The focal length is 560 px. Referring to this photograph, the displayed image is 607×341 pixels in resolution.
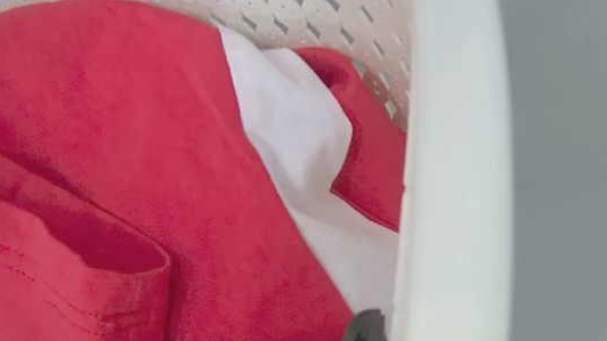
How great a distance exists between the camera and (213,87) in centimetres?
19.4

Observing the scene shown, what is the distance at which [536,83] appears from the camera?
37.7 centimetres

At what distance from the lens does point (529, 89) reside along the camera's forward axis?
0.375 m

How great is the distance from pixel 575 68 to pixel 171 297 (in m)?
0.307

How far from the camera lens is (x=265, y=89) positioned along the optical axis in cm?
18.8

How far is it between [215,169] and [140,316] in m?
0.053

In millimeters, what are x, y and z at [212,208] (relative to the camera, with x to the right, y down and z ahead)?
(-29, 13, 194)

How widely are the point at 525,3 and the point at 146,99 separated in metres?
0.289

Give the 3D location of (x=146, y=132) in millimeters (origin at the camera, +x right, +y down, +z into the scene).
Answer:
(-51, -11, 205)

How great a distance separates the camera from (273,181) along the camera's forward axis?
0.185m

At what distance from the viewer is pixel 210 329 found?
184 mm

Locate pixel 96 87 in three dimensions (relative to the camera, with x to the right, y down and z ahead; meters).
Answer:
(-0.067, -0.026, 0.207)

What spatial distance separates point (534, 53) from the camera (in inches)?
14.97

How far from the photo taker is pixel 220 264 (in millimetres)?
188

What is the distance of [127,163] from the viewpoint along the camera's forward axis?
0.674ft
